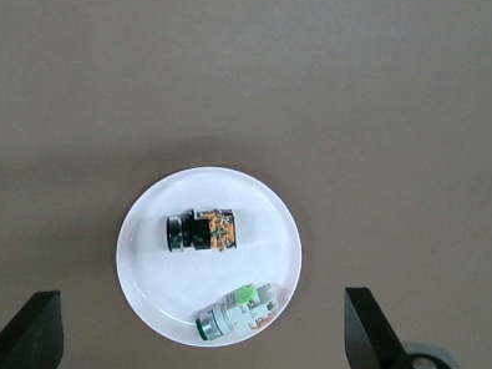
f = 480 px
- What forward advance puts the fingertips level with the round white plate at [170, 286]? (Unit: centimetres)
- 31.7 centimetres
- Is the gripper currently to the right of the round white plate at [170, 286], so that it must move left?
- yes
